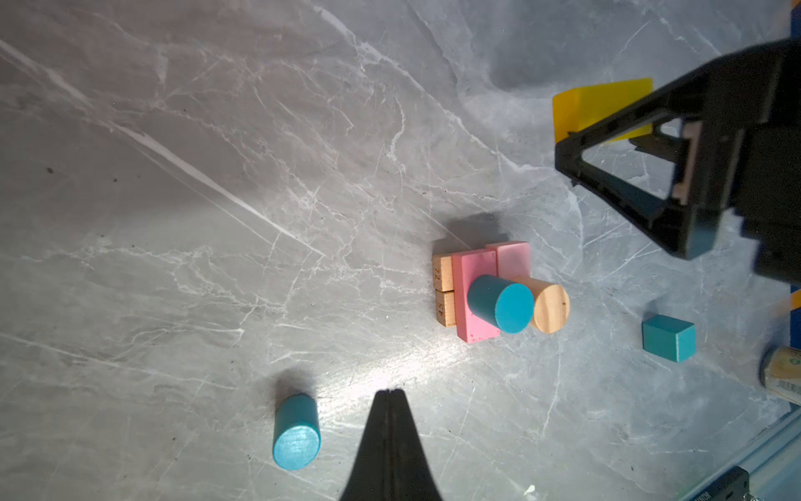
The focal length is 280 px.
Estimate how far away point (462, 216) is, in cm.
22.7
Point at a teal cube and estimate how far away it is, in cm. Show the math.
Location: (668, 335)
Edges: (663, 357), (674, 318)
Size in the image = sqrt((674 - 663)^2 + (357 - 318)^2) = 41 px
Actual size: about 4.0 cm
Distance from the camera = focal length * actual size / size in the image = 280 * 4.0 / 41 = 27.3 cm
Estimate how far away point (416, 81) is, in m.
0.21
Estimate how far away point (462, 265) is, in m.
0.20
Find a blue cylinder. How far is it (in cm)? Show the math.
Location: (499, 299)
Edges: (490, 323), (511, 281)
Size in the image = sqrt((511 - 490)^2 + (323 - 281)^2) = 47 px
Actual size: about 2.8 cm
Distance from the camera = focal length * actual size / size in the image = 280 * 2.8 / 47 = 16.7 cm
